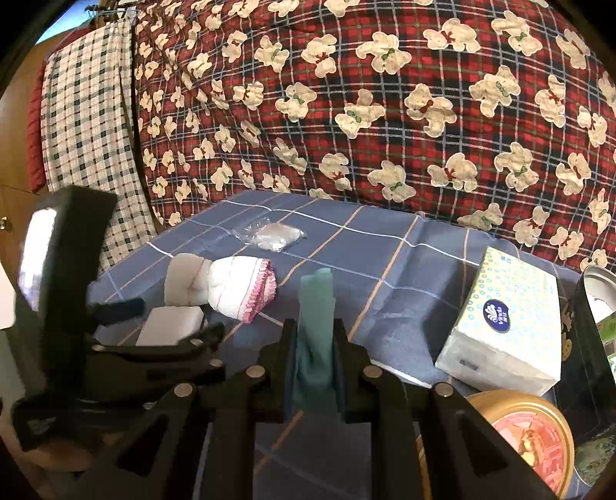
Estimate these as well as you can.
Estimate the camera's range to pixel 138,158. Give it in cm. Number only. 60.0
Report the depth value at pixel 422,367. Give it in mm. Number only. 151
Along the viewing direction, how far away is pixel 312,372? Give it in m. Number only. 0.101
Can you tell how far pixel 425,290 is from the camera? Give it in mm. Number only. 215
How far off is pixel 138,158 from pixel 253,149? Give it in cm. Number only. 51.8
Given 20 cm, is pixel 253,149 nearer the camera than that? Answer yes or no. no
